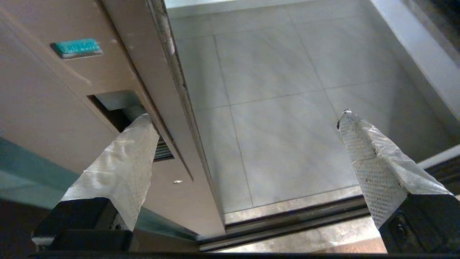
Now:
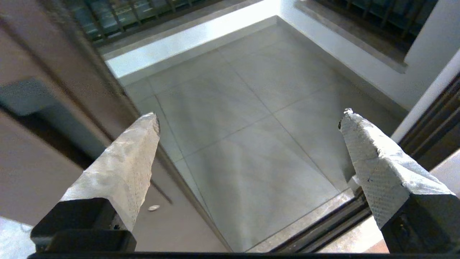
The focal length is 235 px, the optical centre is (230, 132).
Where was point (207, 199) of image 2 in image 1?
[242, 149]
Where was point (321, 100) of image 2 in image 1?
[376, 91]
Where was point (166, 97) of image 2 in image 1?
[224, 41]
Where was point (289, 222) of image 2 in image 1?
[312, 193]
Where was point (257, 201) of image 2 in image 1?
[288, 166]
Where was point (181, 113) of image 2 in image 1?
[235, 61]
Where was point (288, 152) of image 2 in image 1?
[329, 131]
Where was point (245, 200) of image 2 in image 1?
[277, 162]
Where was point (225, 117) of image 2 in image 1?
[278, 78]
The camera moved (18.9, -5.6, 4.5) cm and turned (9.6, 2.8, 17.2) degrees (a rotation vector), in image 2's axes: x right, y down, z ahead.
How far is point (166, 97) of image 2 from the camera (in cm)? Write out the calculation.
Match in image 1: (224, 41)
Lens distortion: small
Without the rotation = (224, 41) rotated by (-9.6, -2.8, -17.2) degrees = (193, 90)
Shift in x = 193 - 166 = 27 px
Pixels from centre = 193 - 230 = -37 px
Depth = (focal length · move right - pixels from centre · move ahead) / shift = (235 · 18.9 - (-37) · 4.5) / 27 = (4441.5 - (-166.5)) / 27 = 4608 / 27 = 170.7 cm
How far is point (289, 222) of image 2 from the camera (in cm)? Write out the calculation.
Match in image 1: (312, 193)
Lens distortion: small
Without the rotation = (312, 193) rotated by (-9.6, -2.8, -17.2) degrees = (324, 208)
Shift in x = 324 - 289 = 35 px
Pixels from centre = 324 - 230 = 94 px
Depth = (focal length · move right - pixels from centre · move ahead) / shift = (235 · 18.9 - 94 · 4.5) / 35 = (4441.5 - 423) / 35 = 4018.5 / 35 = 114.8 cm
